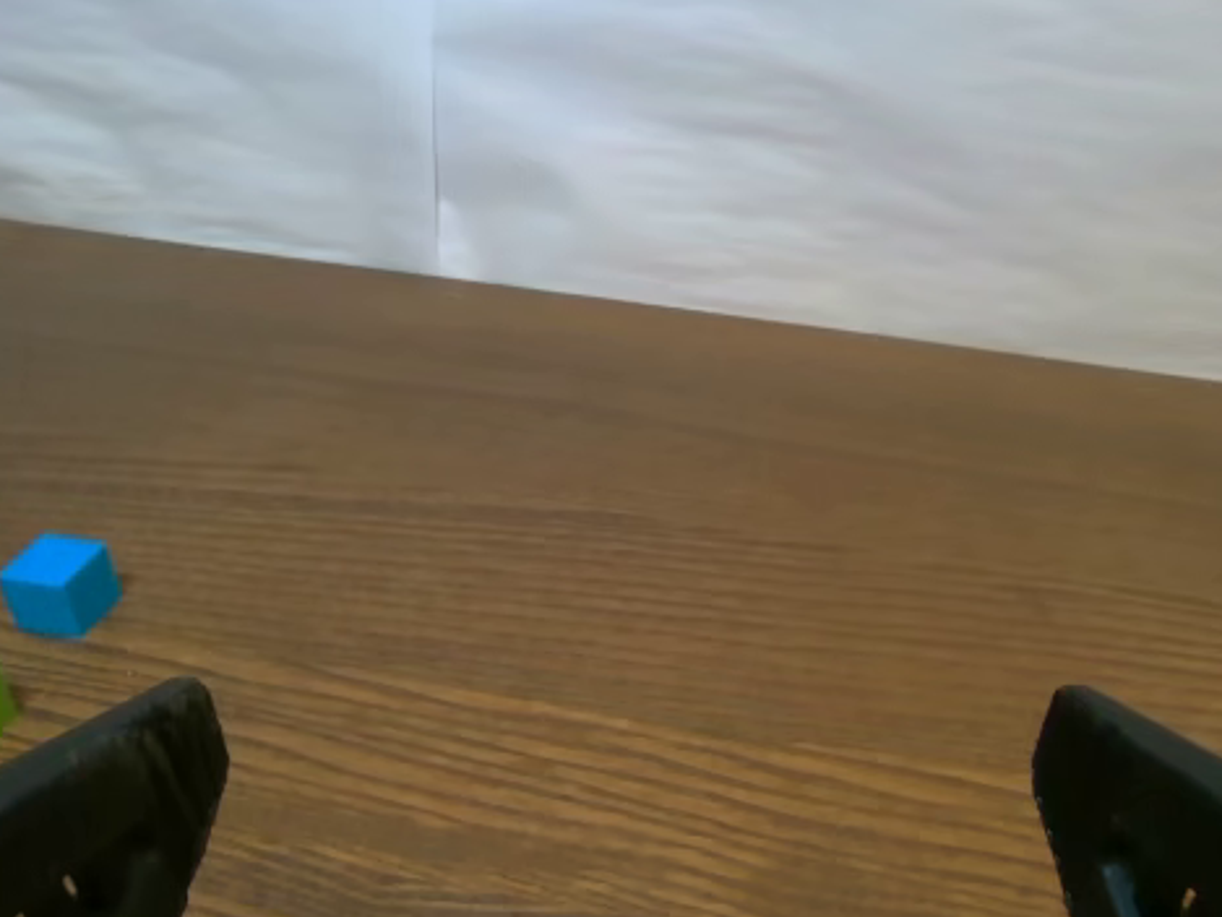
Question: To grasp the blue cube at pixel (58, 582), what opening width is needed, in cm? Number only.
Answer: 4.2

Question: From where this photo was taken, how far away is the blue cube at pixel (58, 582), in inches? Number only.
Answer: 12.3

